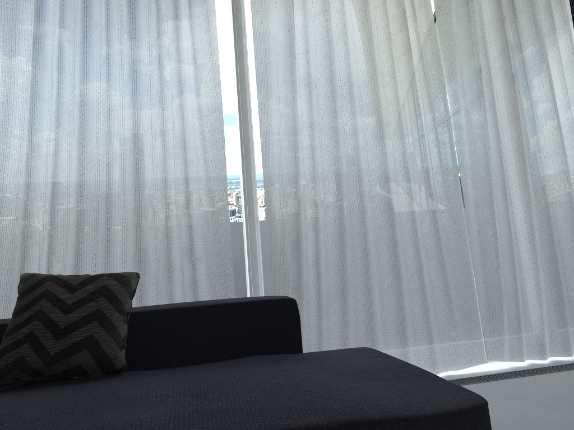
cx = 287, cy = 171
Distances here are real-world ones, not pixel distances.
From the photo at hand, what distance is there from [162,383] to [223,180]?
135cm

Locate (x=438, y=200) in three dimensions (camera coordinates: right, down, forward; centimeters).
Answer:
(84, 16, 276)

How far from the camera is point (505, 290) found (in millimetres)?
2724

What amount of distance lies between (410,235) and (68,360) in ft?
5.83

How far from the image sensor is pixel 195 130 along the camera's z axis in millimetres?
2621

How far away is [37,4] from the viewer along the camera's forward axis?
8.24ft

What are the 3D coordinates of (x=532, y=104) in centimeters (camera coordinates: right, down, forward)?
(150, -41, 302)

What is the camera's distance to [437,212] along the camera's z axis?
2.73m

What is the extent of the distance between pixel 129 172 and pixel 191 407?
1.59 metres

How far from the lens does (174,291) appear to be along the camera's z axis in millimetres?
2413

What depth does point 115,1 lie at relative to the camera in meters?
2.68

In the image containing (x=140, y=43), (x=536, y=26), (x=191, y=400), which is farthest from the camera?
(x=536, y=26)

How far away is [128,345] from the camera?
1.74m

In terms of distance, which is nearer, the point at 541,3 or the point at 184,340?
the point at 184,340

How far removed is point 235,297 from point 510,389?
53.4 inches

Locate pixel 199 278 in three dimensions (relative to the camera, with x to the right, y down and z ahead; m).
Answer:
(-0.43, 0.53, 2.43)

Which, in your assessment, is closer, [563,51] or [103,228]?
[103,228]

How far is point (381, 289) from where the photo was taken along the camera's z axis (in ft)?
8.54

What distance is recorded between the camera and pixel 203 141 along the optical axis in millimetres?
2580

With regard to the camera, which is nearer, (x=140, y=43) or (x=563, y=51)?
(x=140, y=43)

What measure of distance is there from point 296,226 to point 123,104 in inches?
43.5

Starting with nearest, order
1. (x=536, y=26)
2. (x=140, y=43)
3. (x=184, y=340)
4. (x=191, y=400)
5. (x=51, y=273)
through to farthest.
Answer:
(x=191, y=400) → (x=184, y=340) → (x=51, y=273) → (x=140, y=43) → (x=536, y=26)

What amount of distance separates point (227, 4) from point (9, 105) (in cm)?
130
